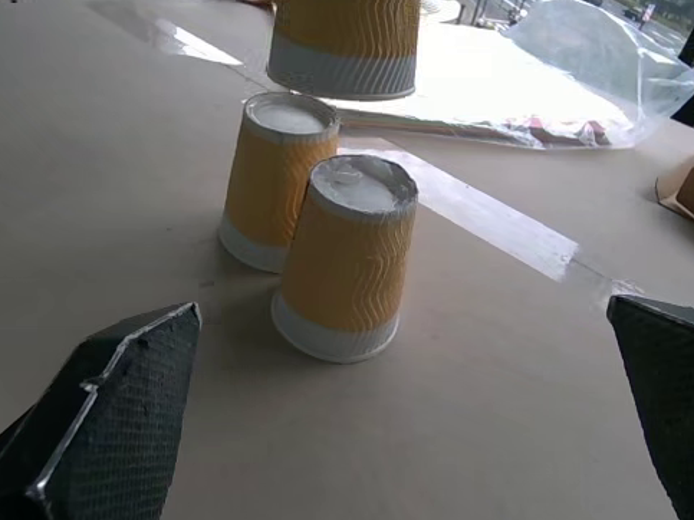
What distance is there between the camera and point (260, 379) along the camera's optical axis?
0.260 m

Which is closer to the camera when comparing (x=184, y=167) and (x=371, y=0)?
(x=371, y=0)

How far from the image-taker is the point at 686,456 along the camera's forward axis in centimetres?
7.8

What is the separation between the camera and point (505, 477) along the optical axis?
0.778 ft

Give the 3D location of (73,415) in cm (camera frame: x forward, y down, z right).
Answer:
(6.3, 1.7, -3.0)

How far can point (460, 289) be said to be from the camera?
33.5 cm

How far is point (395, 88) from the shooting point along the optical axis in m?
0.274

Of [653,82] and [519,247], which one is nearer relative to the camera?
[519,247]

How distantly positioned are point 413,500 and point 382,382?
60mm

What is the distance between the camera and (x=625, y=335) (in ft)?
0.313

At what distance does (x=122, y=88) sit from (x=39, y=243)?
21.1 cm

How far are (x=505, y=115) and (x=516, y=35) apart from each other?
270mm

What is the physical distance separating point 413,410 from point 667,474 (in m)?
0.181

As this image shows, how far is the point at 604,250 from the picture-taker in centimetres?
39.1

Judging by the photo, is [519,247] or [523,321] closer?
[523,321]

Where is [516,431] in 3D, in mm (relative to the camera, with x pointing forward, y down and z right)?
(257, 78, 77)

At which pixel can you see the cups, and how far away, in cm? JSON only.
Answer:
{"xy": [278, 178], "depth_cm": 29.9}

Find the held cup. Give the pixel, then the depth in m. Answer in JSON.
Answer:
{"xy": [347, 12], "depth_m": 0.249}

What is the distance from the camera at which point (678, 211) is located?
0.458 m
